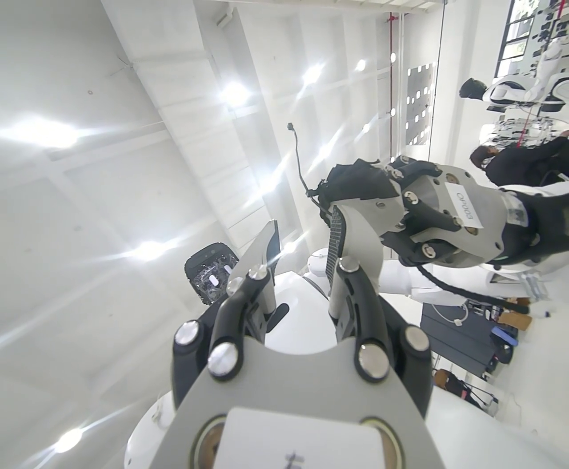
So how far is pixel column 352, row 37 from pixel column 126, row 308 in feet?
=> roughly 25ft
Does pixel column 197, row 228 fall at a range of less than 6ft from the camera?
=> no
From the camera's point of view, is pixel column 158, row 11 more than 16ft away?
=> no
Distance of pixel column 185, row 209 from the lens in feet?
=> roughly 12ft
